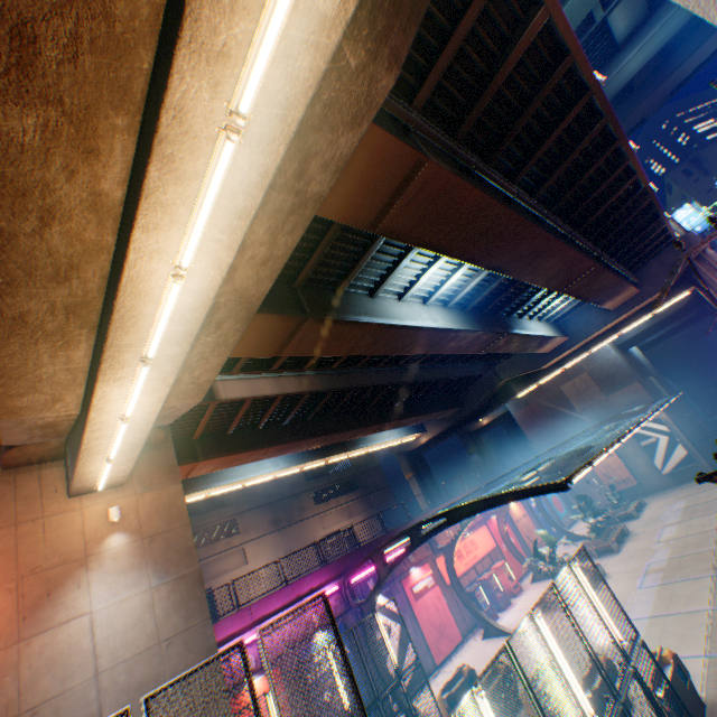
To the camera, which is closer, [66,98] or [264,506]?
[66,98]

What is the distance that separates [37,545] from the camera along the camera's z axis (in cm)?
1030

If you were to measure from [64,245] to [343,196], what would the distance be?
198 inches

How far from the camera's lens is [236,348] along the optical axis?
35.6 ft

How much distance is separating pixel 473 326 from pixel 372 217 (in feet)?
37.1

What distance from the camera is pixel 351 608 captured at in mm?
17828

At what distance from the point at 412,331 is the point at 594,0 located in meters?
25.5

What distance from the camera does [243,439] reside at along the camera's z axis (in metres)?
19.8

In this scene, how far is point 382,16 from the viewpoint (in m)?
4.63

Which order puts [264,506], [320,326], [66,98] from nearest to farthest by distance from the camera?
[66,98] < [320,326] < [264,506]

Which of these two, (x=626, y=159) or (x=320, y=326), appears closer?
(x=320, y=326)

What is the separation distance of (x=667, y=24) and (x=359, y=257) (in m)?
36.0

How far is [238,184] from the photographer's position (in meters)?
4.93

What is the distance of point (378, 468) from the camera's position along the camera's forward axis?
52.9 meters

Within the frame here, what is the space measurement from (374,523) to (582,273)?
1581 inches

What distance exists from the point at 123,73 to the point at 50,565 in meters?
12.6

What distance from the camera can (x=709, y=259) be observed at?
2302 cm

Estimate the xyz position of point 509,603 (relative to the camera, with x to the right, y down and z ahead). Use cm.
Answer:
(988, 1605, 2350)

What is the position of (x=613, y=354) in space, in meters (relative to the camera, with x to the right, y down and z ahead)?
(24.77, -0.38, 34.84)

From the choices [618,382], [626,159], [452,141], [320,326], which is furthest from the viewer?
[618,382]

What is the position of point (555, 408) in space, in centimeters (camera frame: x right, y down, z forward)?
(2122, 538, 3869)

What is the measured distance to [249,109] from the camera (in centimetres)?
417

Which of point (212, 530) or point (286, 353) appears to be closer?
point (286, 353)
